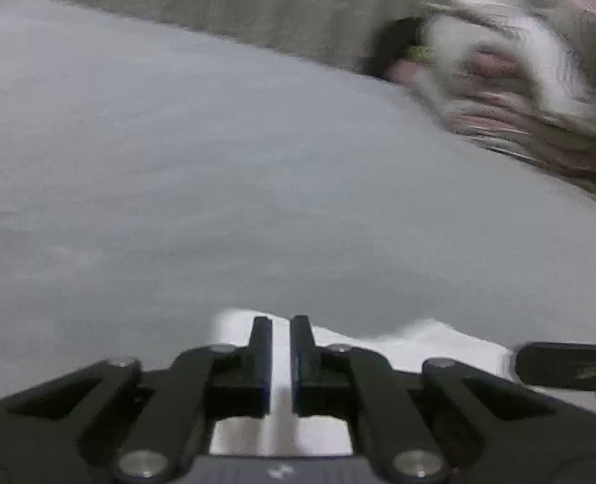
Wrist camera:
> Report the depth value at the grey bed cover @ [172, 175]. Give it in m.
0.370 m
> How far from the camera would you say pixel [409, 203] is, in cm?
48.3 cm
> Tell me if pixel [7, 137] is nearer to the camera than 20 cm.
No
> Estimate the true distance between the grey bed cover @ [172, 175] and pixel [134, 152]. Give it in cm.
4.9 cm
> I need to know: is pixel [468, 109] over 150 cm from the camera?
No
